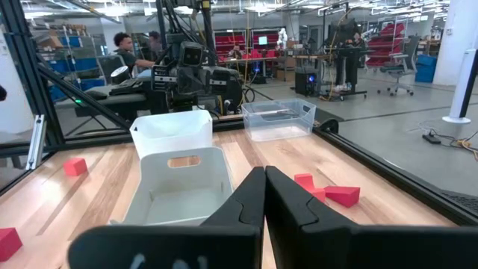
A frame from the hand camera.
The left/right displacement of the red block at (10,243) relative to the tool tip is thirteen inches left.
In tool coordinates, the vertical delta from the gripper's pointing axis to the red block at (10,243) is eight inches down.
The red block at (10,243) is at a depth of thirteen inches.
